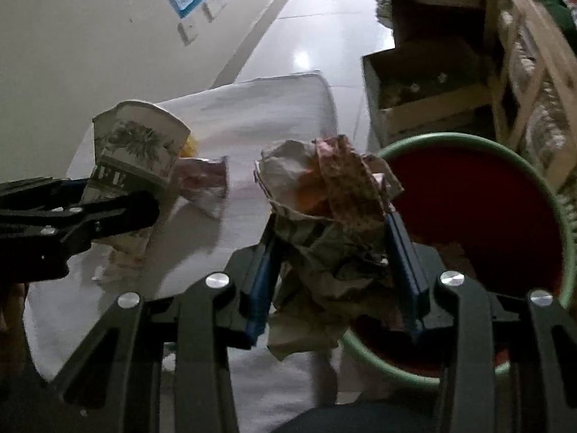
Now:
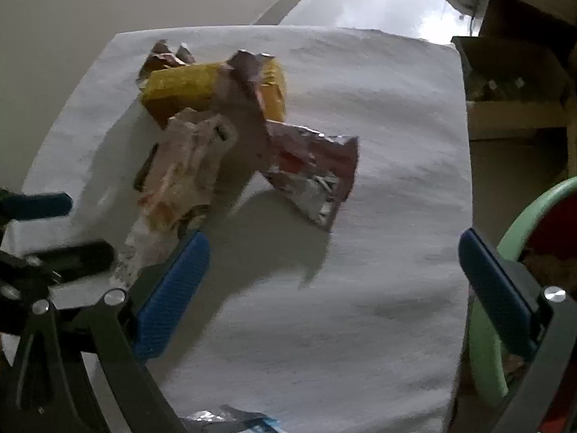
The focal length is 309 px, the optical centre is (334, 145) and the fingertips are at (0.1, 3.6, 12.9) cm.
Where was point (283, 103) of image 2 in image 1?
[191, 147]
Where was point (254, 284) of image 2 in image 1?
[179, 263]
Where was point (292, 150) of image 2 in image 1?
[192, 174]
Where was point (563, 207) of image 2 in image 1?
[399, 169]
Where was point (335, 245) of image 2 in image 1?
[224, 229]
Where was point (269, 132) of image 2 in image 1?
[177, 165]
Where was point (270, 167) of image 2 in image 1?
[180, 188]
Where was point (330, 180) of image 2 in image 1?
[217, 188]
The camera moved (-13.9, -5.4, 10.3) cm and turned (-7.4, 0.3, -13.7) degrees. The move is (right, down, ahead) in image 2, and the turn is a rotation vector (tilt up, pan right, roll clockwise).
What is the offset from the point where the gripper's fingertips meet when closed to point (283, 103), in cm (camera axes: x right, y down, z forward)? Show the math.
Match in image 1: (191, 147)
Lens distortion: too large to triangulate
Depth by eye ≈ 27.9 cm
Right of the camera = (x - centre x) * depth / focal length = (283 - 334) * 27.9 / 309 = -4.6 cm
Down from the camera = (y - centre y) * depth / focal length = (103 - 145) * 27.9 / 309 = -3.8 cm
From the fingertips = (right, down, depth) - fingertips = (-4.6, -3.8, 27.9) - (0.1, 3.6, 12.9) = (-4.7, -7.4, 15.0) cm
Is that point where the fingertips would close? no
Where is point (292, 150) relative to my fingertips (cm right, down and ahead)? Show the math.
Match in image 1: (192, 174)
Lens distortion: too large to triangulate
Depth by eye ≈ 23.1 cm
Right of the camera = (x - centre x) * depth / focal length = (292 - 334) * 23.1 / 309 = -3.1 cm
Down from the camera = (y - centre y) * depth / focal length = (150 - 145) * 23.1 / 309 = 0.4 cm
From the fingertips = (right, down, depth) - fingertips = (-3.1, 0.4, 23.1) - (0.1, 3.6, 12.9) = (-3.2, -3.2, 10.2) cm
Is that point where the fingertips would close? no
